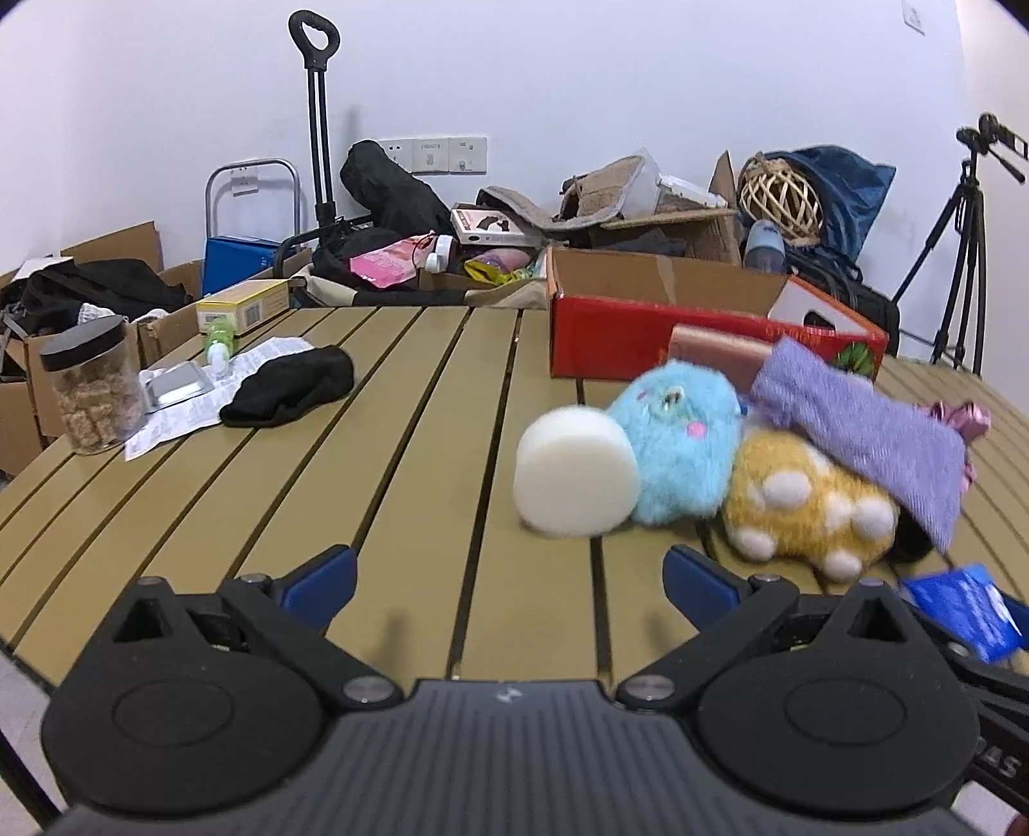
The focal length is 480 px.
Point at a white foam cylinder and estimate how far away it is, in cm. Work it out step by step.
Location: (573, 476)
Edges: (576, 406), (576, 537)
Size in the image = 537 − 406 = 131 px
Real size ≈ 6.6 cm
Distance = focal length × real size ÷ size in the image = 480 × 6.6 ÷ 131 = 24.2 cm
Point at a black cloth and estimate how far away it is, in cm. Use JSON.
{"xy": [289, 386], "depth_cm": 33.7}
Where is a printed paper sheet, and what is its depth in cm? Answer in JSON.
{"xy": [192, 406], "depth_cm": 34.7}
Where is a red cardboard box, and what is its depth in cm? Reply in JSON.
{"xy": [644, 338], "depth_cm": 37.4}
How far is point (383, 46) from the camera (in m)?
0.831
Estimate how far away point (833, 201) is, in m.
0.753
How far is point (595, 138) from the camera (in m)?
0.932
